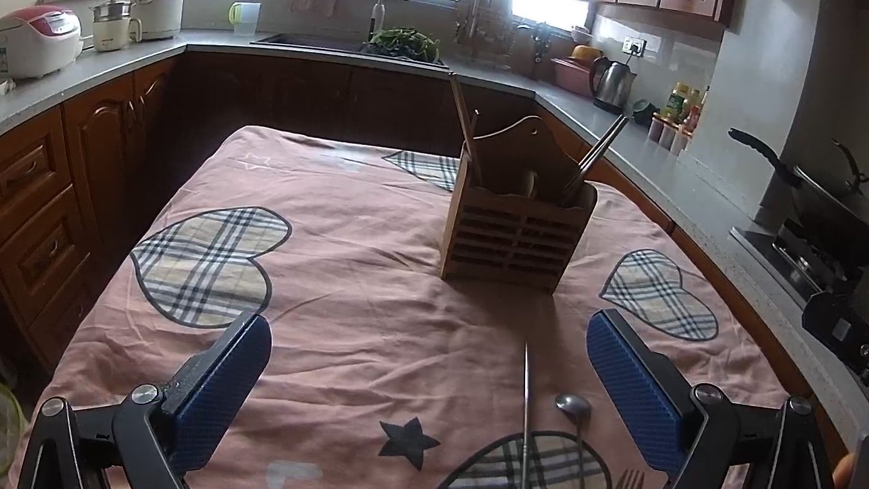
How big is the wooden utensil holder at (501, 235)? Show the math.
Actual span ≈ 18.6 cm
Opposite edges: (505, 282), (541, 120)
Span in pixels = √((541 − 505)² + (282 − 120)²) = 166 px
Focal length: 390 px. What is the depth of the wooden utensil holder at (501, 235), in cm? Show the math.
Distance from the camera = focal length × actual span / span in pixels = 390 × 18.6 / 166 = 43.7 cm
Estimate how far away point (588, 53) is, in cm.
170.7
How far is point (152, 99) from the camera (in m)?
1.09
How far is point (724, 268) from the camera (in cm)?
50.3
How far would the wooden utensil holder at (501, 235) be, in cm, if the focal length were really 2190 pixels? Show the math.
Distance from the camera = focal length × actual span / span in pixels = 2190 × 18.6 / 166 = 245.4 cm
